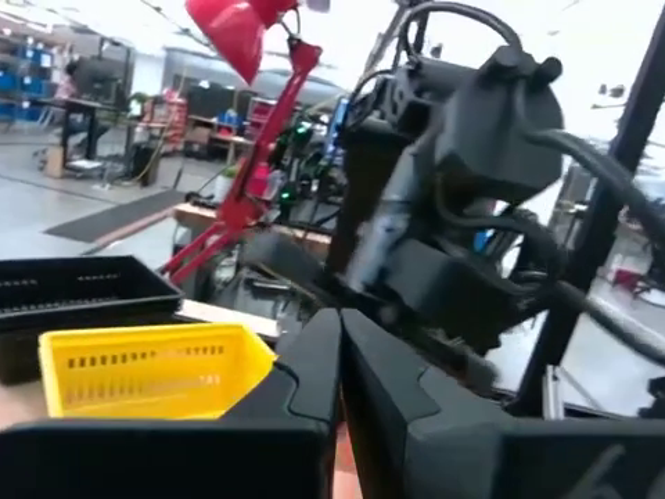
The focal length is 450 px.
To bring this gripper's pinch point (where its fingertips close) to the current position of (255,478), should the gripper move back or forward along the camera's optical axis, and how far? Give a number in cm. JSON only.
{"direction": "back", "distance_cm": 7.5}

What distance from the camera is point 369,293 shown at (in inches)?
10.66

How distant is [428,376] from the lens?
2.78 inches

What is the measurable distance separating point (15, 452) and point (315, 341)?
5.5cm

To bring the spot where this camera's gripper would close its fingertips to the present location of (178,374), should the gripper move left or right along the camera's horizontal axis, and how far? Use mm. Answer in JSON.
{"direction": "left", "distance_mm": 124}

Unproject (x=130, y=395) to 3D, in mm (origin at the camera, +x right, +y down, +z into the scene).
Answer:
(-148, 108, 319)

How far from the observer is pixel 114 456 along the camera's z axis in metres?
0.03

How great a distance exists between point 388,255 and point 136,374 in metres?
0.20

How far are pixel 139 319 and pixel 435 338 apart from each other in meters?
0.26

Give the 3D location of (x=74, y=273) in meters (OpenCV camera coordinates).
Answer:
(-0.252, 0.024, 0.420)

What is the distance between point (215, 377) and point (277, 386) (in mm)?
324

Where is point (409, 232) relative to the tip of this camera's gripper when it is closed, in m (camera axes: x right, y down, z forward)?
(0.043, -0.031, 0.165)

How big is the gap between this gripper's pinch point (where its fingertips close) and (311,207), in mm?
1793

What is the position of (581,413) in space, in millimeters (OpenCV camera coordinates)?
(433, 287, 802)

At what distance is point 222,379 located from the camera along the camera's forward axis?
369 mm

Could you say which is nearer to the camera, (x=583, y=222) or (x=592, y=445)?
(x=592, y=445)

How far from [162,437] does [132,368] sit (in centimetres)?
32.4

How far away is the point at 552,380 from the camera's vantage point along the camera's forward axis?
731 mm

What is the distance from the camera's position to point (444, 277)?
0.835 feet

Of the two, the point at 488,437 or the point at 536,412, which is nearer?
the point at 488,437

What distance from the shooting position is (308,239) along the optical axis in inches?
66.75

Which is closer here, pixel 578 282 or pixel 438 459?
pixel 438 459

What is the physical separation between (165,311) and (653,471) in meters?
0.42

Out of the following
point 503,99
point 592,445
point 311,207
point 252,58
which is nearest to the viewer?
point 592,445

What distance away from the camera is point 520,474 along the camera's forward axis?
0.122ft

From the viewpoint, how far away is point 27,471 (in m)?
0.03

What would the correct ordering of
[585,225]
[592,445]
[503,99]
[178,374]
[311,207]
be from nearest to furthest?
[592,445] → [503,99] → [178,374] → [585,225] → [311,207]
